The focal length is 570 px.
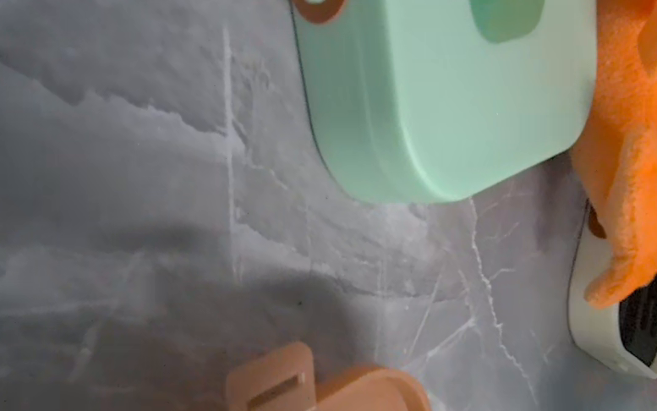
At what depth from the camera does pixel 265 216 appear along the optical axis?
0.138 m

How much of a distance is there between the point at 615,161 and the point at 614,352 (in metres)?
0.106

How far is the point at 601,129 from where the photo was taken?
0.667 feet

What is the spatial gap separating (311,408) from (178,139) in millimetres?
65

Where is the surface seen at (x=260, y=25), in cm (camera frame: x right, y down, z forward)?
(-1.6, -3.7, 13.9)

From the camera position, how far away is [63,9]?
10.8cm

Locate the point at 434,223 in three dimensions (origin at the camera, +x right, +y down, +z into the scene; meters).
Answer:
(0.033, 0.007, 0.187)

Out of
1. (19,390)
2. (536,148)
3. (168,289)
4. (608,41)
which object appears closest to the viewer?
(19,390)

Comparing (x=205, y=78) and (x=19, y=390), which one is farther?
(x=205, y=78)

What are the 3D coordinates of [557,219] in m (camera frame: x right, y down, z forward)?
(0.098, 0.008, 0.251)

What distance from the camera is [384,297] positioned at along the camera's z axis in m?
0.169

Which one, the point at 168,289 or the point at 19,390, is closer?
the point at 19,390

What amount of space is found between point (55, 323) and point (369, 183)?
0.079m

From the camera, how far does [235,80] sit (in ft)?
0.437

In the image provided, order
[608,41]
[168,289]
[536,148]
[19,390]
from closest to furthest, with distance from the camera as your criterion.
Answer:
1. [19,390]
2. [168,289]
3. [536,148]
4. [608,41]

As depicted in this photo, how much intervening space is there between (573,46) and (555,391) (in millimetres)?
144

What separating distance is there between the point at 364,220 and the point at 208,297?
0.055 m

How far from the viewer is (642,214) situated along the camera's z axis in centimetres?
19.0

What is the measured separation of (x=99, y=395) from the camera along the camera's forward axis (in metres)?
0.107

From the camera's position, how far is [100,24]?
0.368 ft

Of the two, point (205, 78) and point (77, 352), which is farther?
point (205, 78)

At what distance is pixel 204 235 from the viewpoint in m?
0.126

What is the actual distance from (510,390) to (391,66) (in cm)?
14.8
